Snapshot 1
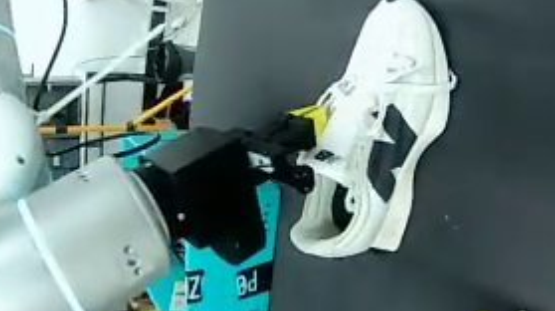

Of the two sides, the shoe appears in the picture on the right.
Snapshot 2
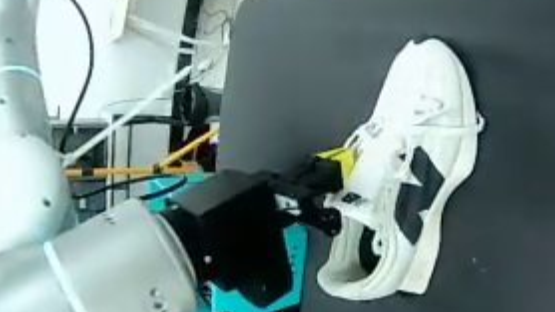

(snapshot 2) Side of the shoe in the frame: right.
